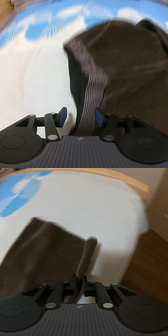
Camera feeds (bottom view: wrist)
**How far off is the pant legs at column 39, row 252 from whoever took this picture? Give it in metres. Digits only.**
0.192

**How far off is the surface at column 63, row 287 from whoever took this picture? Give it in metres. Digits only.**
0.087

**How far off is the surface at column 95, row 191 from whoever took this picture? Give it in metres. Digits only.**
0.254

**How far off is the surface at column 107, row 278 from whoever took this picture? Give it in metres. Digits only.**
0.170

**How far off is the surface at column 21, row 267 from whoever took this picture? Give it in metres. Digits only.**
0.185

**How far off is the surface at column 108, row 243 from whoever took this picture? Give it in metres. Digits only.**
0.193

